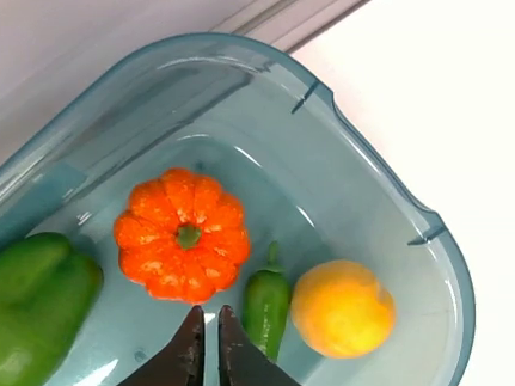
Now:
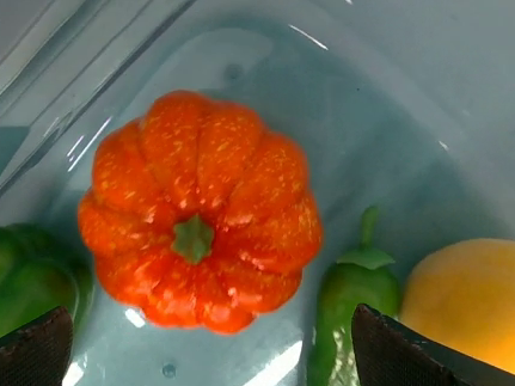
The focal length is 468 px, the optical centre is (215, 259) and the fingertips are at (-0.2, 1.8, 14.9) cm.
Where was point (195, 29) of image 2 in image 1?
[182, 141]
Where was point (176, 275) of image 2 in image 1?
[175, 257]
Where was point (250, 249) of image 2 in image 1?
[217, 244]
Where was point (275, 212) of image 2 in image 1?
[230, 226]
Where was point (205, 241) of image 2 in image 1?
[194, 238]
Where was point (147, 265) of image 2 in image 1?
[161, 250]
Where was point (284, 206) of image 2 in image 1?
[235, 224]
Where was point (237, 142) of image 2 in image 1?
[214, 189]
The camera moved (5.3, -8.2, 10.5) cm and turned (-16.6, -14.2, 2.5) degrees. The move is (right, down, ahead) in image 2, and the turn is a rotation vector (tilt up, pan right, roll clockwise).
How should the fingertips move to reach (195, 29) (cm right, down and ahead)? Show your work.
Same point in image 1: (182, 141)
Lens distortion: small
Corrected for the turn = (182, 141) rotated by (16.6, 14.2, -2.5) degrees = (294, -24)
Disparity in x = 294 - 195 = 99 px
Pixels from centre = 294 - 215 = 79 px
Depth = (focal length * move right - pixels from centre * move ahead) / disparity = (468 * 5.3 - 79 * 10.5) / 99 = (2480.4 - 829.5) / 99 = 1650.9 / 99 = 16.7 cm
Right of the camera = (x - centre x) * depth / focal length = (195 - 215) * 16.7 / 468 = -0.7 cm
Down from the camera = (y - centre y) * depth / focal length = (29 - 259) * 16.7 / 468 = -8.2 cm
From the fingertips = (right, down, depth) - fingertips = (-0.7, -8.2, 16.7) - (-0.2, 1.8, 14.9) = (-0.5, -10.0, 1.8) cm
Would closing now pinch that exact spot? no
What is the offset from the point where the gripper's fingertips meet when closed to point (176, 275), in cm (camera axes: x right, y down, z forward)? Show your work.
Same point in image 1: (175, 257)
Lens distortion: small
Corrected for the turn = (175, 257) rotated by (16.6, 14.2, -2.5) degrees = (290, 115)
Disparity in y = 115 - 275 = -160 px
Pixels from centre = 115 - 259 = -144 px
Depth = (focal length * move down - pixels from centre * move ahead) / disparity = (468 * (-8.2) - (-144) * 10.5) / (-160) = (-3837.6 - (-1512)) / (-160) = -2325.6 / (-160) = 14.5 cm
Right of the camera = (x - centre x) * depth / focal length = (176 - 215) * 14.5 / 468 = -1.2 cm
Down from the camera = (y - centre y) * depth / focal length = (275 - 259) * 14.5 / 468 = 0.5 cm
From the fingertips = (right, down, depth) - fingertips = (-1.2, 0.5, 14.5) - (-0.2, 1.8, 14.9) = (-1.0, -1.3, -0.4) cm
Would closing now pinch that exact spot? maybe
